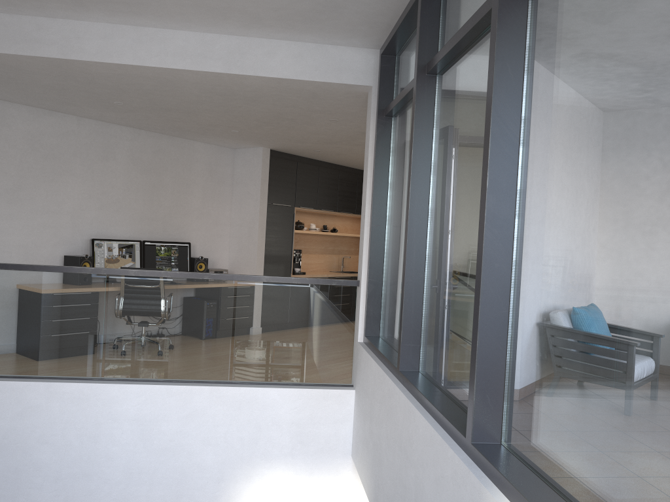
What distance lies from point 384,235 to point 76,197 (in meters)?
4.05

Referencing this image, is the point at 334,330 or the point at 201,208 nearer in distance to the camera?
the point at 334,330

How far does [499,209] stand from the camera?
2.26 metres

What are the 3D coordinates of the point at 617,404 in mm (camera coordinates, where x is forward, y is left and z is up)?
(1569, -764, -415)

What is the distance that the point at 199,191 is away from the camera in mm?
8198

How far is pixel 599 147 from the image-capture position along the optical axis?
1.72 metres

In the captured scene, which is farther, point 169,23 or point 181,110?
point 181,110

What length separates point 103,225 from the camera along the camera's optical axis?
7.08m

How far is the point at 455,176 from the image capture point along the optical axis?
9.96ft

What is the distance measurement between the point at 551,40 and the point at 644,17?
53 centimetres

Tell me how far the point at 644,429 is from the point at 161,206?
23.2 ft

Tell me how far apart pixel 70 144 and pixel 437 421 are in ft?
18.7

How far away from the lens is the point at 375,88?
15.6 feet

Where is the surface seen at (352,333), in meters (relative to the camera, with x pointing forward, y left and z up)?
(4.87, -0.15, -0.70)

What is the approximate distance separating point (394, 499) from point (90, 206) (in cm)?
528

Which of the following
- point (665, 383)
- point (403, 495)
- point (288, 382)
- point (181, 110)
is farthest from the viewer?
point (181, 110)

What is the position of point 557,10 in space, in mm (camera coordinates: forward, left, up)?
(2026, -776, 840)

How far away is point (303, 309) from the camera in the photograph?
15.8 feet

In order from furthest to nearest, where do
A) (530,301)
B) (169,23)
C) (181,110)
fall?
(181,110) → (169,23) → (530,301)

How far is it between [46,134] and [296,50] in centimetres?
346

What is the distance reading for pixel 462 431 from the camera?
2420mm

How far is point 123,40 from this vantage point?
450 cm

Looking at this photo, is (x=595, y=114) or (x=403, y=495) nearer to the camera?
(x=595, y=114)
